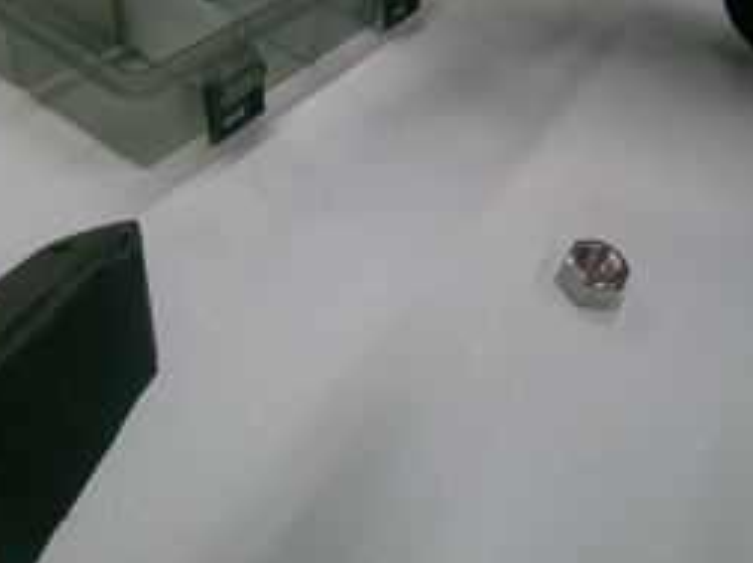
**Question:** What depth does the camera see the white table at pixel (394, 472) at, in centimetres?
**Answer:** 17.0 cm.

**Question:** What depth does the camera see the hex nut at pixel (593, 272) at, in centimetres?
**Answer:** 21.4 cm.

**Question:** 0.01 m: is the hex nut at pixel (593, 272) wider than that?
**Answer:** Yes.

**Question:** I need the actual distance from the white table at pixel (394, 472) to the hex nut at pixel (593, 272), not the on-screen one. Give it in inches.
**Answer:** 3.7 in.

